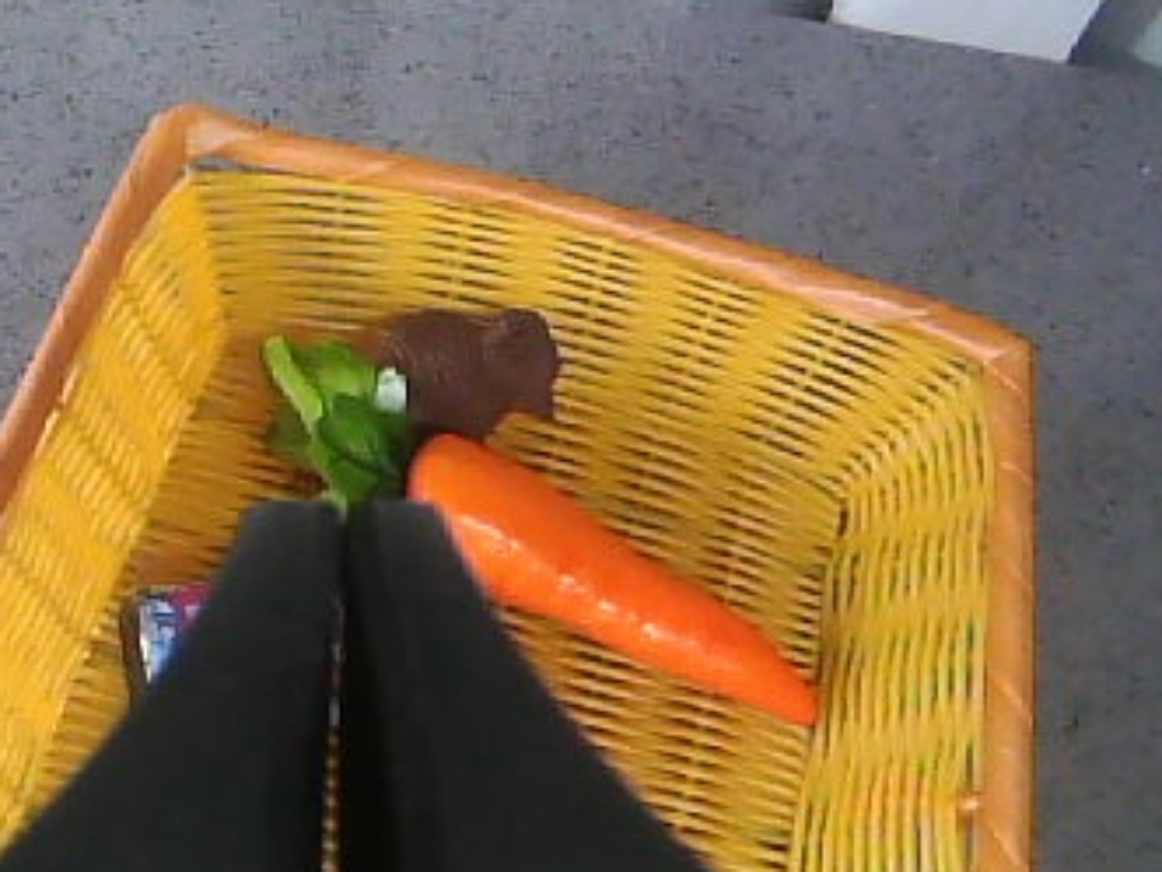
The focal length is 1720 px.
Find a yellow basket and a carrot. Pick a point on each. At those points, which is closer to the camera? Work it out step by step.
Yellow basket: pixel (806, 432), depth: about 55.6 cm
Carrot: pixel (547, 562), depth: about 49.8 cm
Comparison: 49.8 < 55.6
Closer to the camera: carrot
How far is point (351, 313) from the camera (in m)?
0.567
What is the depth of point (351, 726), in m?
0.090
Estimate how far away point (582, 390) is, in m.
0.564
